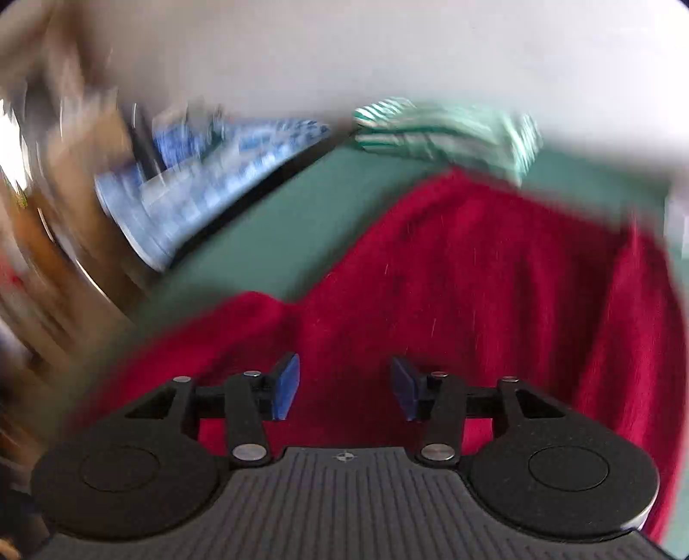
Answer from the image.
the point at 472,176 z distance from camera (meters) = 0.368
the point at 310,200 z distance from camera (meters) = 0.395
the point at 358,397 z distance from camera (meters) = 0.201
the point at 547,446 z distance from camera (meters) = 0.052
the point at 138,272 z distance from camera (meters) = 1.203
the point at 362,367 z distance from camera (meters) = 0.217
